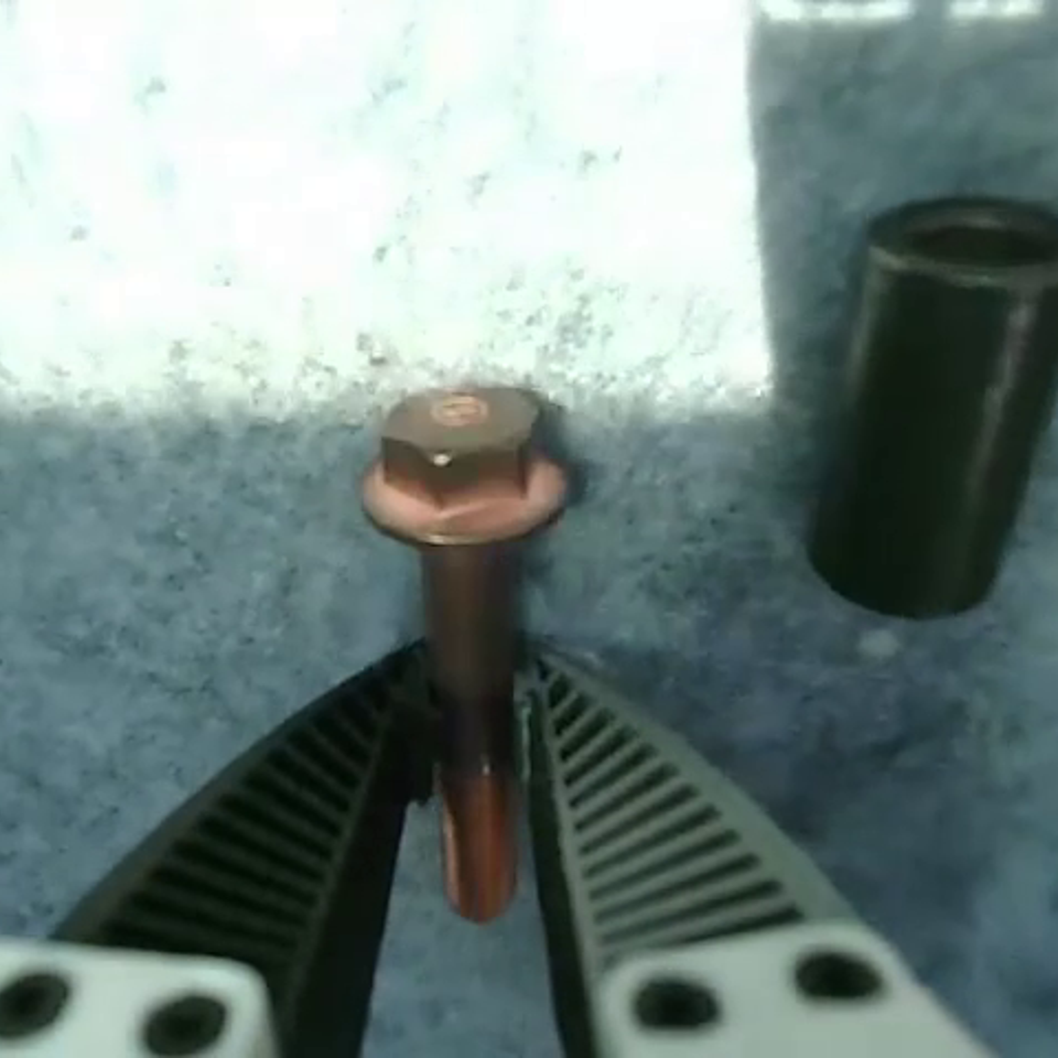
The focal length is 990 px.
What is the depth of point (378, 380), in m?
0.103
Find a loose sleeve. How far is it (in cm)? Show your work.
Location: (946, 406)
Endpoints: (886, 614), (994, 198)
Size in the image = √((994 − 886)² + (614 − 198)²) = 430 px
Physical size ≈ 3.8 cm
Distance = focal length × physical size / size in the image = 990 × 3.8 / 430 = 8.7 cm
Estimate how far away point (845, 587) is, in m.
0.097
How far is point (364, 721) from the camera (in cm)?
11.4
